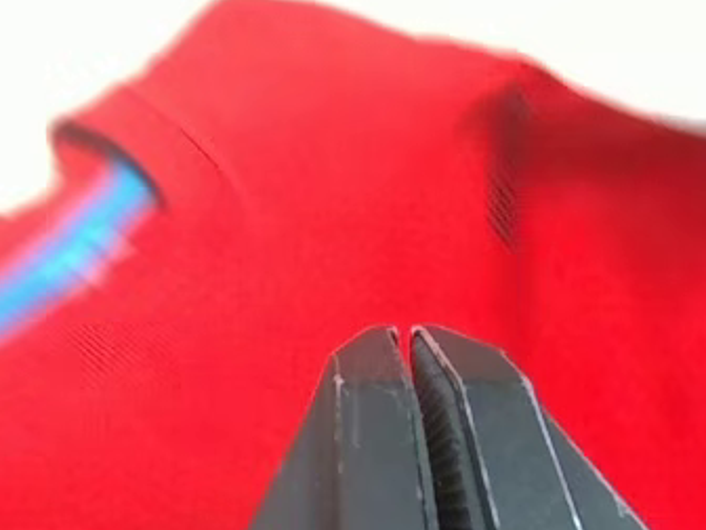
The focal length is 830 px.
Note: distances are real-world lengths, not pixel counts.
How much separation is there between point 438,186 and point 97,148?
0.091 metres

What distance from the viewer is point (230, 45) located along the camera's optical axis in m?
0.265

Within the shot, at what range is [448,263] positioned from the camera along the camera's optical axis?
179 mm

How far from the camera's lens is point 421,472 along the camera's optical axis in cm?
6.8

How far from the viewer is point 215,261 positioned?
0.582ft

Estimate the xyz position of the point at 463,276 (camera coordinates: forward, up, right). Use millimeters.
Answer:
(177, -2, 23)

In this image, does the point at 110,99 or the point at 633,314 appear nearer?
the point at 633,314

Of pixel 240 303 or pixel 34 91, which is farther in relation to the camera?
pixel 34 91

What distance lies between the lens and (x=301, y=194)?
19.8 cm

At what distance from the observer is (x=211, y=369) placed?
15.2 centimetres

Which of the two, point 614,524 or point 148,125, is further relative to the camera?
point 148,125

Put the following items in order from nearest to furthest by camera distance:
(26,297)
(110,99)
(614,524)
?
(614,524)
(26,297)
(110,99)

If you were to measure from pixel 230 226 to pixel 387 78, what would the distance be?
3.23 inches

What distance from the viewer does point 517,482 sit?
0.218ft

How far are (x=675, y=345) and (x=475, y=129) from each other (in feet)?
0.263

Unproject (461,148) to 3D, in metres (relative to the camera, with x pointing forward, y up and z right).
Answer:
(0.213, 0.030, 0.027)

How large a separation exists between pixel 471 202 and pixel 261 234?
0.050 metres

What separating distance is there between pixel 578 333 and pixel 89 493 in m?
0.098

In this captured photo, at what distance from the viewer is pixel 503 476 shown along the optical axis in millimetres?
67

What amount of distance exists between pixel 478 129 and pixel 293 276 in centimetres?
7.5

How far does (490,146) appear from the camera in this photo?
21.5cm

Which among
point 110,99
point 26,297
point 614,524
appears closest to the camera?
point 614,524

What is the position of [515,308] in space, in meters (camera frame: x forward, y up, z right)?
(0.172, -0.009, 0.033)
